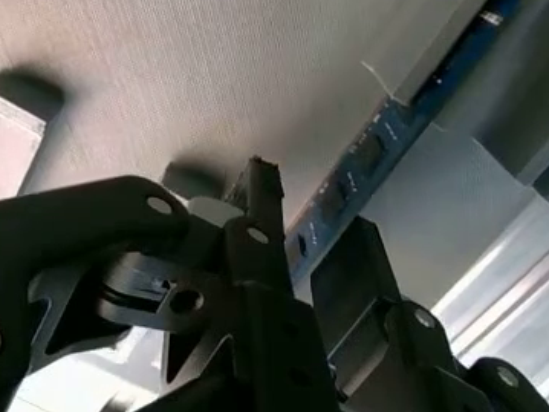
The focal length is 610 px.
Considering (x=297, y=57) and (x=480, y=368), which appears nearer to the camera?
(x=480, y=368)

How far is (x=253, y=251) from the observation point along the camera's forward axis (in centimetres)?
11.7

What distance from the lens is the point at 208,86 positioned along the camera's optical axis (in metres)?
0.154

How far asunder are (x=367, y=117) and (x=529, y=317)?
0.292 feet

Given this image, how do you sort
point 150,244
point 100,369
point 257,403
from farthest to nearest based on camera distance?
point 100,369 → point 150,244 → point 257,403

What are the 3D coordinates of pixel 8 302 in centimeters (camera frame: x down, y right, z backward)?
(1.3, -3.5, -7.8)

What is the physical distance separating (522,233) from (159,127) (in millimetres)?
109

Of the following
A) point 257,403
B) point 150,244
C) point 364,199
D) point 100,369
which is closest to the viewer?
point 257,403

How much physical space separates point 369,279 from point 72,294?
0.212 ft

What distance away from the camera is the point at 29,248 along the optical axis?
0.089 m

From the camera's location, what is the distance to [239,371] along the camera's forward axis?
0.087 metres

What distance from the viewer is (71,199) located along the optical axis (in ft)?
0.343

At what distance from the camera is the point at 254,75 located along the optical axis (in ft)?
0.501

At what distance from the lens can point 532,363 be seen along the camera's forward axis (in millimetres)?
200

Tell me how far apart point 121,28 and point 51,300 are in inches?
3.11

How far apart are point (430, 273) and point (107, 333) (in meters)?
0.105

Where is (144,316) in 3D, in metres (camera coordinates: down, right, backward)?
(0.020, -0.024, -0.108)

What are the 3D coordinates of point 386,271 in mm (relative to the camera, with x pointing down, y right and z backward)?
(15, 26, -141)

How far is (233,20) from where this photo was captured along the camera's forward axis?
147mm

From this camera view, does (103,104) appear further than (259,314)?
Yes

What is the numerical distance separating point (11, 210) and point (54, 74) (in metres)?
0.067

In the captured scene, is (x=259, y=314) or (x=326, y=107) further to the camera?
(x=326, y=107)

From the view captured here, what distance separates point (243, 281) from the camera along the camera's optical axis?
0.105 meters
